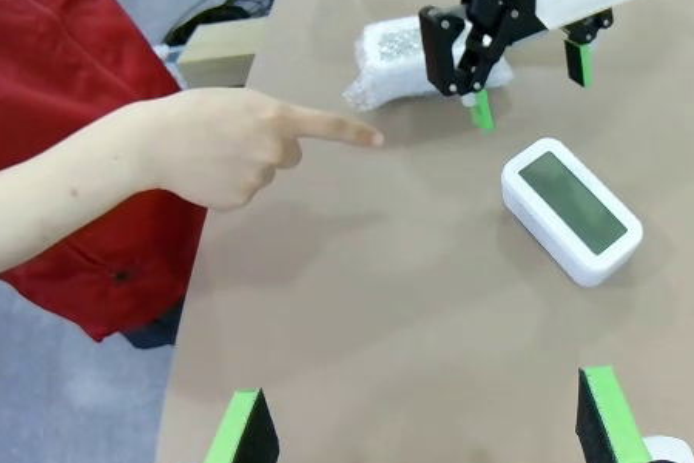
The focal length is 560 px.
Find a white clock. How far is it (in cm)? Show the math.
Pixel: (576, 218)
Endpoints: (516, 154), (619, 265)
Size in pixels = √((619 - 516)² + (265 - 154)²) = 151 px
True size ≈ 14.0 cm
Depth = focal length · true size / size in pixels = 560 · 14.0 / 151 = 51.9 cm
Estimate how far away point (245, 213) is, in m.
0.58
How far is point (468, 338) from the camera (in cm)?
49.8
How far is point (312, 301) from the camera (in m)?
0.53
